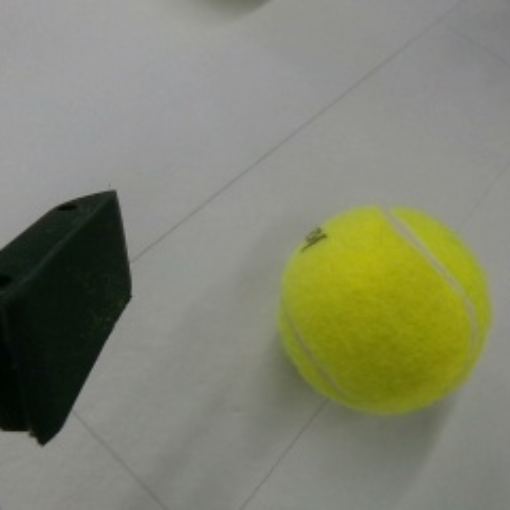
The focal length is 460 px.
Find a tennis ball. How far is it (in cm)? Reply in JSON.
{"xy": [385, 307], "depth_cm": 12.2}
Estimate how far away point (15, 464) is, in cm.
14.2
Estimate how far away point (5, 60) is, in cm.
22.8
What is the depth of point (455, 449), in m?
0.168
